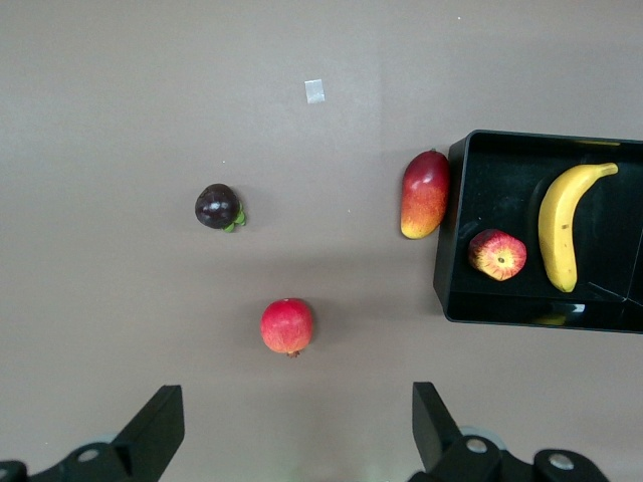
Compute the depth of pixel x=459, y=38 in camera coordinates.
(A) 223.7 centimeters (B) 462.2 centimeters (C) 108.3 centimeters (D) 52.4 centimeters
D
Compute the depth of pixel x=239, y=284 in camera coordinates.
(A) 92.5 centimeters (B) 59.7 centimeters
B
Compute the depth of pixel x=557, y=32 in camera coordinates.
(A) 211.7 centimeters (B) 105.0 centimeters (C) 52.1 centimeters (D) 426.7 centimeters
C
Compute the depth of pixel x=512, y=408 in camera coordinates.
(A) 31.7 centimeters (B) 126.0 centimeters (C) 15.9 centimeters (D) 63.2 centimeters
D
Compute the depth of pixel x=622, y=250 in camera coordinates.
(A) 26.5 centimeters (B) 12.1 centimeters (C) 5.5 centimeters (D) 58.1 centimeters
D
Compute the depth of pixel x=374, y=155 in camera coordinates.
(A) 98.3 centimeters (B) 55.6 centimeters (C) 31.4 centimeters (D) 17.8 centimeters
B
